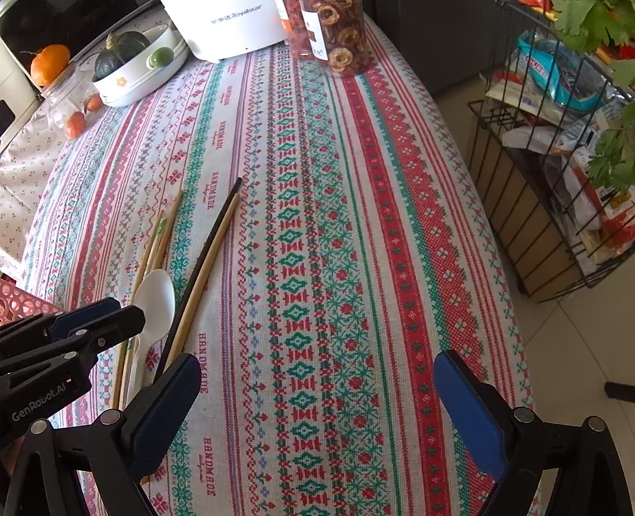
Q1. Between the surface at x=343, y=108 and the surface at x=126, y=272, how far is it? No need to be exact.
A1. 25 cm

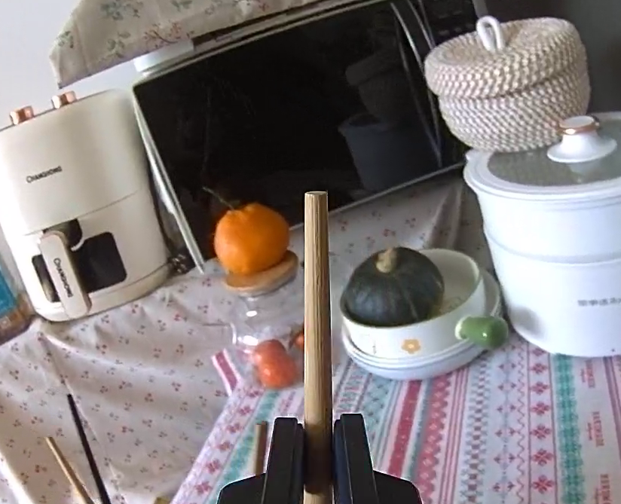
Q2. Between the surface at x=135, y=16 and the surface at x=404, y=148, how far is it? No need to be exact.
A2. 39 cm

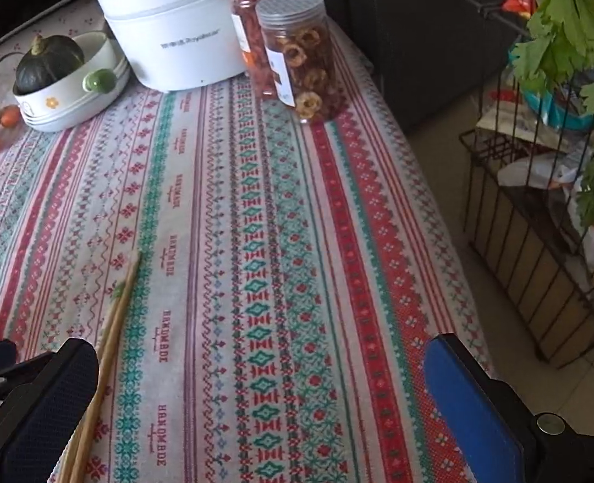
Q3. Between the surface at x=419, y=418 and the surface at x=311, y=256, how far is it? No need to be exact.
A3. 14 cm

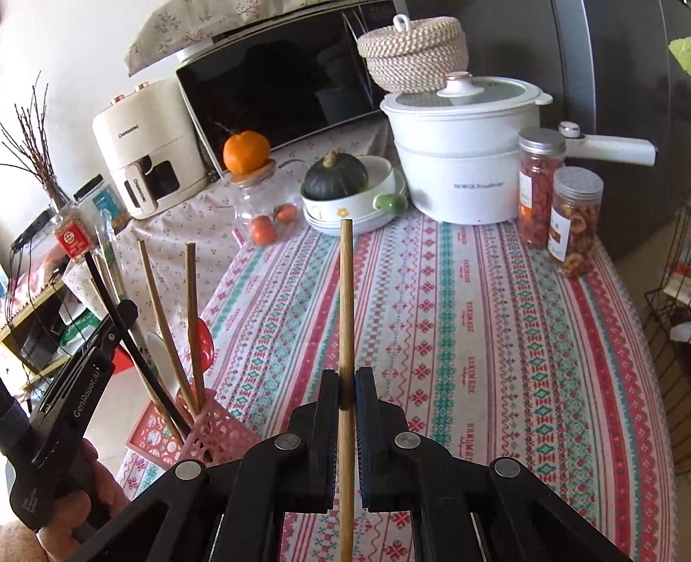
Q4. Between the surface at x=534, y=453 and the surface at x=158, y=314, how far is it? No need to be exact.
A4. 31 cm

